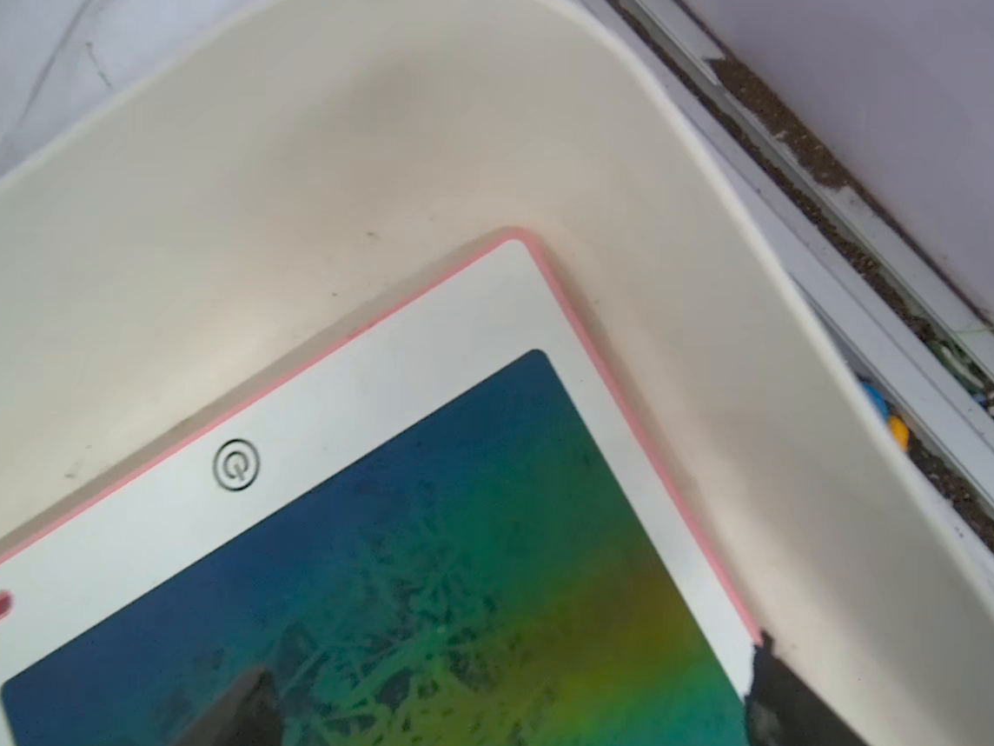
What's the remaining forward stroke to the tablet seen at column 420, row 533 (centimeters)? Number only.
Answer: 5.4
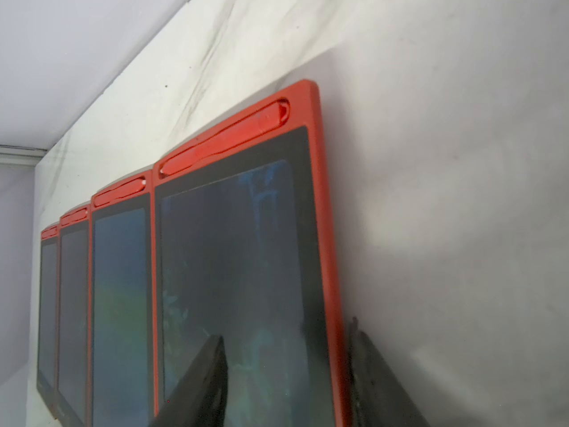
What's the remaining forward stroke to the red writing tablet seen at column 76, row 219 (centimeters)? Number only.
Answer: 21.8
